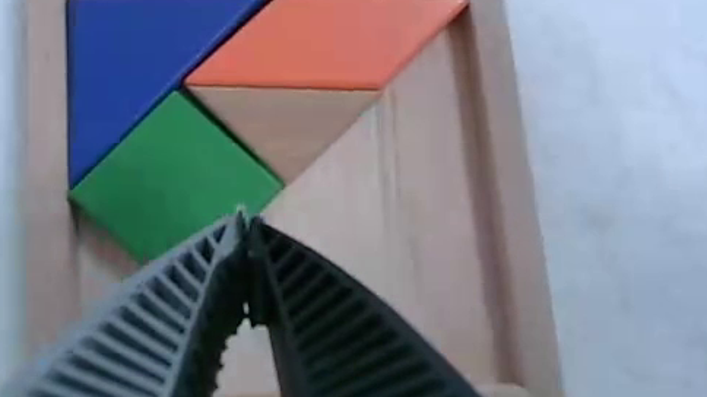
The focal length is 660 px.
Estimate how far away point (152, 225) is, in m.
0.147
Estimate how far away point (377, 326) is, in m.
0.097
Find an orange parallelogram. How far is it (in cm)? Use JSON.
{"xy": [327, 40], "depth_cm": 15.5}
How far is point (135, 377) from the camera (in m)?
0.090
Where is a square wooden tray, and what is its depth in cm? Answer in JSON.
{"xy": [517, 207], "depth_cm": 15.2}
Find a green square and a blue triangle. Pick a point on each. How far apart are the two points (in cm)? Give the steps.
Green square: at (174, 178), depth ~ 14.8 cm
Blue triangle: at (130, 54), depth ~ 15.2 cm
Offset in the image plane ~ 3.0 cm
Depth offset = 15.2 - 14.8 = 0.4 cm
Distance = sqrt(offset in the image plane**2 + depth offset**2) = sqrt(3.0**2 + 0.4**2) = 3.0 cm
